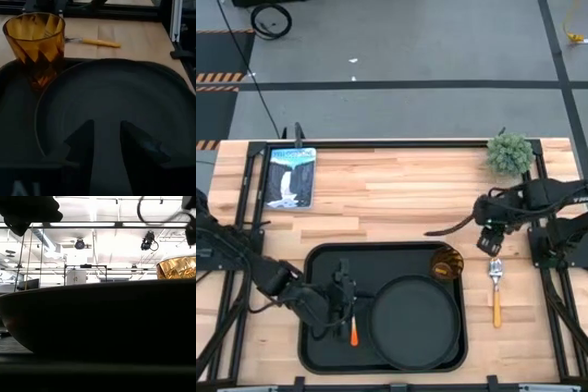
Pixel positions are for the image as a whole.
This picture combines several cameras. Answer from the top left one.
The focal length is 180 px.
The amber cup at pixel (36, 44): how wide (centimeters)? 7.7 centimeters or so.
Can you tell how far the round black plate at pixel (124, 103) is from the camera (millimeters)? The camera is 305 millimeters from the round black plate at pixel (124, 103).
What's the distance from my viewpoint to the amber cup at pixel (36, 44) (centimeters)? 23.7 centimeters, roughly.
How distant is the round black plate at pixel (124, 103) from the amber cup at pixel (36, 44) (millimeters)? It's about 169 millimeters.
